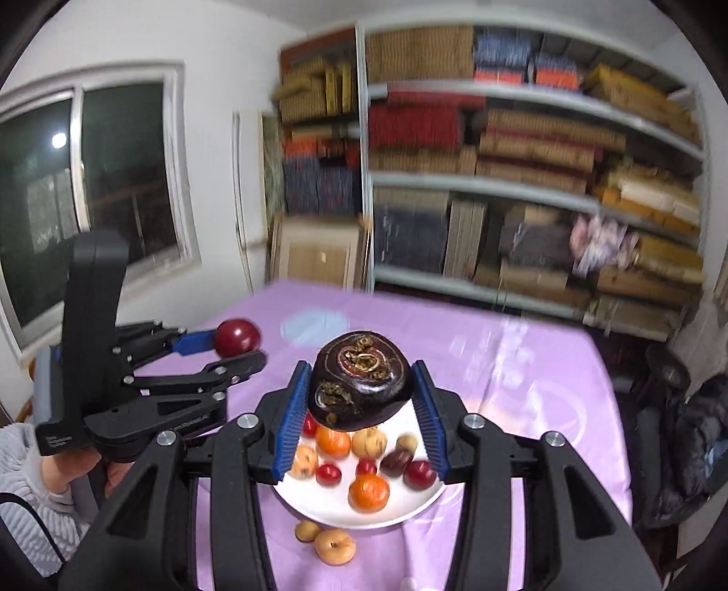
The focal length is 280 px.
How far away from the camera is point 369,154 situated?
1294 mm

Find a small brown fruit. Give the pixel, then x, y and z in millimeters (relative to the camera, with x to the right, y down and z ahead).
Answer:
(307, 531), at (-57, 255, 225)

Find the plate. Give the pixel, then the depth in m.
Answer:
(314,505), 0.265 m

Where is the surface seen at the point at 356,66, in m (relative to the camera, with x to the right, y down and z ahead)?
(-0.013, -1.237, 1.102)

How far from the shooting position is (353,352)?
0.381 feet

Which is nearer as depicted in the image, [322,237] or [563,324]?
[563,324]

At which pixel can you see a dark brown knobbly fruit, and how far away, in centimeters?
(360, 382), 10.7 centimeters

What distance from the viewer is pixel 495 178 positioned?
106.5 centimetres

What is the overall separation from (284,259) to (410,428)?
1478 millimetres

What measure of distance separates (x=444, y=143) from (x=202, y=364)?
1189mm

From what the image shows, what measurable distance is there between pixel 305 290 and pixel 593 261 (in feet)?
3.856

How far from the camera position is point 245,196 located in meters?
1.506

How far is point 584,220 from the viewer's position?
94.5cm

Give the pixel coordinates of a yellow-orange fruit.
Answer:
(336, 547)

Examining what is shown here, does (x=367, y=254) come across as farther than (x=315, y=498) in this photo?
Yes

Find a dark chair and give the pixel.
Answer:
(683, 432)

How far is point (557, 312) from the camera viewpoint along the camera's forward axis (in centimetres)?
111.1

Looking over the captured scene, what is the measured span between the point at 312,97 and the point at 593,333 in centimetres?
199.6

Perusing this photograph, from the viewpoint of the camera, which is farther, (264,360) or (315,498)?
(315,498)

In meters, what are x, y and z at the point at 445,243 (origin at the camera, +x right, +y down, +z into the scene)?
(0.435, -0.282, 1.353)

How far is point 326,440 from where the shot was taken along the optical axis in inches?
12.59

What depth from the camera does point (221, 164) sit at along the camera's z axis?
51.47 inches
